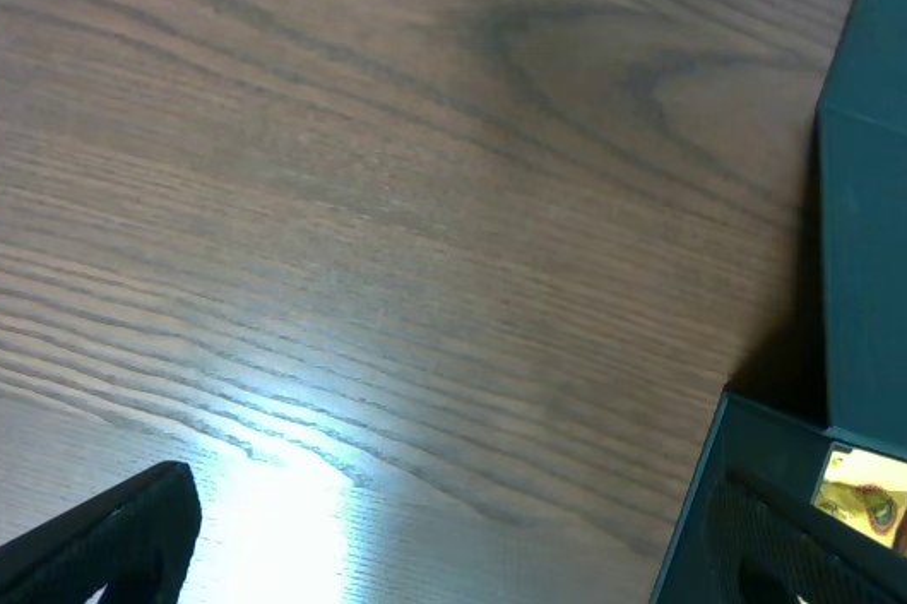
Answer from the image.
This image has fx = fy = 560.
tip-to-lid offset - right: 25.2 centimetres, up: 3.6 centimetres, forward: 24.8 centimetres
